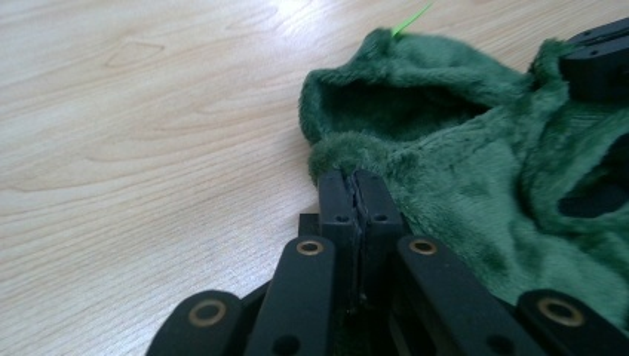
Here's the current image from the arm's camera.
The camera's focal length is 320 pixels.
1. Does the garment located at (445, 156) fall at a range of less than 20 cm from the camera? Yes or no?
yes
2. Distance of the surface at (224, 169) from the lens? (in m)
0.150 m
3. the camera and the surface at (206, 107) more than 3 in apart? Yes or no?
yes
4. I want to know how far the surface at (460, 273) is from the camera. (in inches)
2.5 in
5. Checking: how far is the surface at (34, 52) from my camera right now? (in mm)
168 mm
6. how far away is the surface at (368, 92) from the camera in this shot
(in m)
0.152 m
